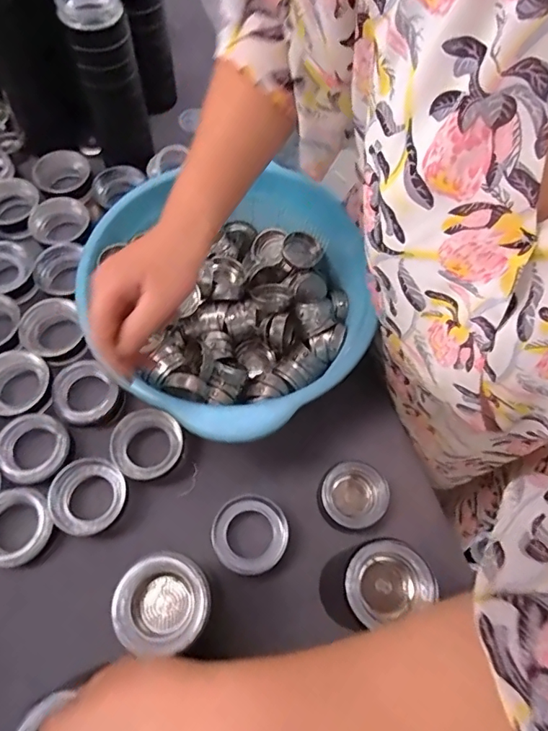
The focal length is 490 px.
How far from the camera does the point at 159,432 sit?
1.666 feet

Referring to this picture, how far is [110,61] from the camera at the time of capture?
51.5 cm

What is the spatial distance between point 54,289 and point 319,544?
42.0 centimetres

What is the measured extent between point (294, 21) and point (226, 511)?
39.6 cm

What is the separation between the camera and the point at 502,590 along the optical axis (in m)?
0.22

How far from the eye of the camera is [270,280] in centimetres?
53.9

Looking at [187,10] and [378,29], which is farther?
[187,10]

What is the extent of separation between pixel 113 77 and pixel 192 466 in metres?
0.43

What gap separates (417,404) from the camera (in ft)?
1.47

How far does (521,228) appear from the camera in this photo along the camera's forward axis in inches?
9.14

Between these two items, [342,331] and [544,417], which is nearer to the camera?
[544,417]

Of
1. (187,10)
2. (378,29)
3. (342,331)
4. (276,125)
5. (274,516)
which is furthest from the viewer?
(187,10)

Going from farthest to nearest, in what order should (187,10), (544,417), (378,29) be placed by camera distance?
(187,10)
(544,417)
(378,29)

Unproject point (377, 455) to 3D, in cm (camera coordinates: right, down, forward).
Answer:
(11.1, 9.7, 52.4)

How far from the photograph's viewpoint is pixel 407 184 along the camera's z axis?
0.27m

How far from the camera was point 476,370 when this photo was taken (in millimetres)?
294

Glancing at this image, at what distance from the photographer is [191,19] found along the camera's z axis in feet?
3.91

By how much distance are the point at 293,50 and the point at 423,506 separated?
427 millimetres

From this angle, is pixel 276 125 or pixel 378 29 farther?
pixel 276 125

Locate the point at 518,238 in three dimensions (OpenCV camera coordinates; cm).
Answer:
(11.9, -6.2, 23.7)

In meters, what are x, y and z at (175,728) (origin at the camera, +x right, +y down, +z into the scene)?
(-0.045, 0.166, 0.223)

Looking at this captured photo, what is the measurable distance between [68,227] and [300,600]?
509 mm

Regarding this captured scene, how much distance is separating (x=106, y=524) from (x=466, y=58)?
43.7 centimetres
